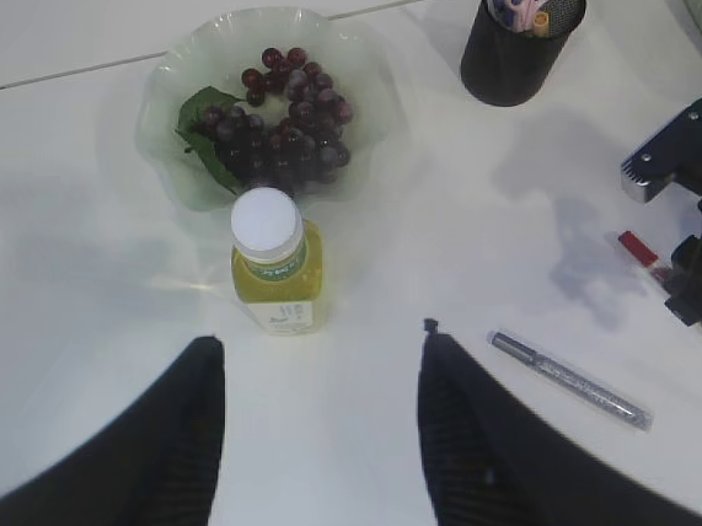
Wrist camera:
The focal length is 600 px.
the bottle near (277, 252) horizontal side vs hand:
left
remaining stroke from the jaw tips to the bottle near (277, 252) (centimeters):
20.2
